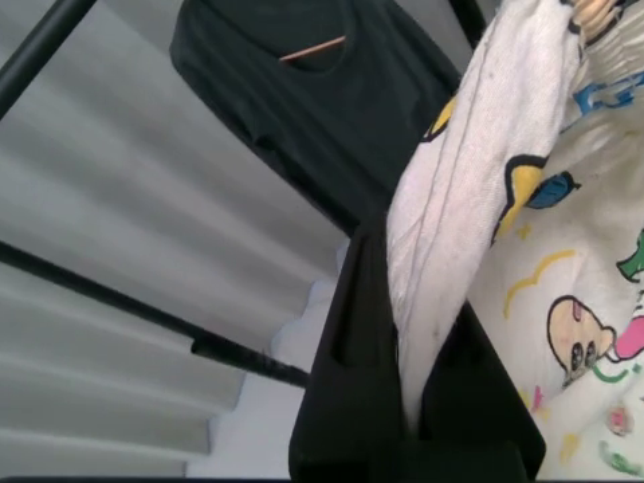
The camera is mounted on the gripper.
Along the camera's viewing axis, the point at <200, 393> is one thousand five hundred fourteen millimetres out.
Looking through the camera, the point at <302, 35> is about five hundred fifty-four millimetres away.
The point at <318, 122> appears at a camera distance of six hundred sixty-five millimetres.
